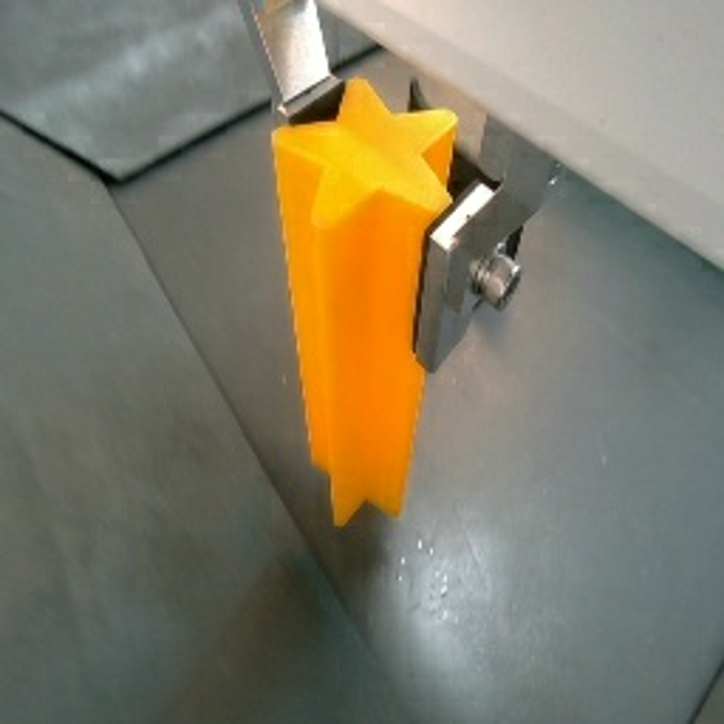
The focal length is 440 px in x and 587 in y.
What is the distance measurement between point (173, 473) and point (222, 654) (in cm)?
7.7

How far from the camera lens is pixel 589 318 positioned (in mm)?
331

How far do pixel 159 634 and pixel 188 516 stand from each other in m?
0.050

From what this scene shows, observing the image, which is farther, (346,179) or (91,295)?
(91,295)

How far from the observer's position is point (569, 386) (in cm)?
30.4

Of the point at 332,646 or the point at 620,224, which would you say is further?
the point at 620,224

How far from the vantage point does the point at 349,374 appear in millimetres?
148

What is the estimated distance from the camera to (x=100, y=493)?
191 millimetres

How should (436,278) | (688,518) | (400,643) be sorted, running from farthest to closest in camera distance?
(688,518)
(400,643)
(436,278)

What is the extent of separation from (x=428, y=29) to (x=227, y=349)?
0.893ft

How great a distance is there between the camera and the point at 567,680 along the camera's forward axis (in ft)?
0.733

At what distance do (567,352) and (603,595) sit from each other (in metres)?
0.128

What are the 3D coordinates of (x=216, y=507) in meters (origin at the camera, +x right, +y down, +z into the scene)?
(-0.071, 0.056, 0.226)

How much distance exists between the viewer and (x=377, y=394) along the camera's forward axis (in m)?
0.161

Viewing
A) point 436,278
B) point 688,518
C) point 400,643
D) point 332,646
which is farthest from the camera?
point 688,518

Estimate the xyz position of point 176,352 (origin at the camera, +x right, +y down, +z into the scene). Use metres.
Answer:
(-0.120, -0.005, 0.297)

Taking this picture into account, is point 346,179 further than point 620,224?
No

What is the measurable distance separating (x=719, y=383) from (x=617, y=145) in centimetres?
31.8

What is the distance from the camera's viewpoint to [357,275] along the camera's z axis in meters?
0.124

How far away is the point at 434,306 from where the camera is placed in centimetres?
11.9

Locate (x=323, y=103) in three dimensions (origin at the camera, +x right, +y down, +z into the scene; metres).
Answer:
(-0.009, -0.059, 0.133)

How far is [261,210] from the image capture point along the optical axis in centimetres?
39.8

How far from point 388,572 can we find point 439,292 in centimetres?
17.0
